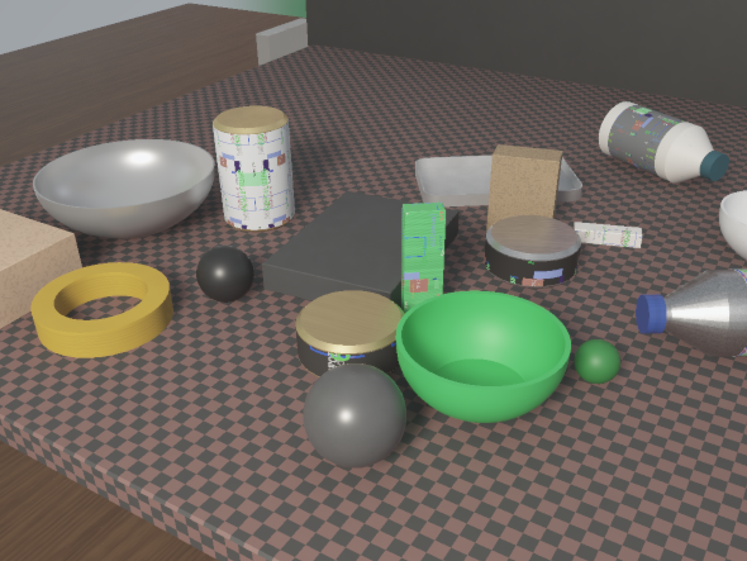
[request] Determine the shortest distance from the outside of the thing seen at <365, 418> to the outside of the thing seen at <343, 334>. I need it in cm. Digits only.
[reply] 4
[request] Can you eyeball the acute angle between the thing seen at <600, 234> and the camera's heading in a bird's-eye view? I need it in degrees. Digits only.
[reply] 76
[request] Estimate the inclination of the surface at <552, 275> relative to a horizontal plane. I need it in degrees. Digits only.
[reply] 90
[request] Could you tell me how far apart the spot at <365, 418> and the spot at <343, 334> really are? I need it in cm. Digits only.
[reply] 12
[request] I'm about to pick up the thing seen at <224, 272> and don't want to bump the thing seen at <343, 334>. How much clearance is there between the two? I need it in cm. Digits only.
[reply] 7
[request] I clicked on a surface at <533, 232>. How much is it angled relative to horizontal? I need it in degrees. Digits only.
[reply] 0
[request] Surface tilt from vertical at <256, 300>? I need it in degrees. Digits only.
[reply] 90
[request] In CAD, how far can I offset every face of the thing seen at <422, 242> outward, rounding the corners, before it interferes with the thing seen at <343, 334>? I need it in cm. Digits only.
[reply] 2
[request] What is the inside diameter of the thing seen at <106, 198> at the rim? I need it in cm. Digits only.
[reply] 17
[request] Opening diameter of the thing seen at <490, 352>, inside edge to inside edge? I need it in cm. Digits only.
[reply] 11
